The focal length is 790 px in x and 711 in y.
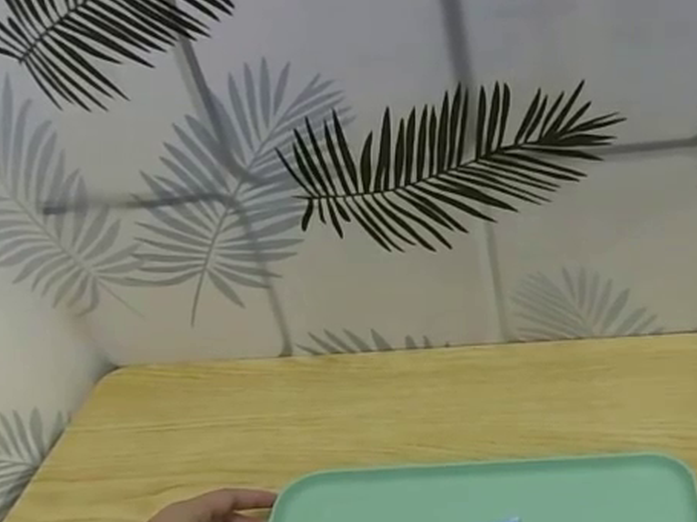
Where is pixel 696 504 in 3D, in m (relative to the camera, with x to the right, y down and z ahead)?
(0.234, 0.184, 0.492)

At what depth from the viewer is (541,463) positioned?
22.16 inches

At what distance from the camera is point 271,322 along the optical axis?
2.485 ft

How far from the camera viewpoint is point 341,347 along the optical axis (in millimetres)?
752

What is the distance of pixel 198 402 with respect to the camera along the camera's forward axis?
744 mm

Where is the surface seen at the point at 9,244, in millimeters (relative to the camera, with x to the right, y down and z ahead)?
(-267, -11, 715)

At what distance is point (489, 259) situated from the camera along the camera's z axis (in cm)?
67.9

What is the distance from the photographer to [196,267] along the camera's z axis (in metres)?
0.73

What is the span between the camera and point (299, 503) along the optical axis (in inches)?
22.94

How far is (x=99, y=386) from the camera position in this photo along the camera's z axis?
80.2 cm

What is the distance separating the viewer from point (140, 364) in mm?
811

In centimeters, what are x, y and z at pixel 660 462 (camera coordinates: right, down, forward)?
(22.5, 16.2, 53.5)
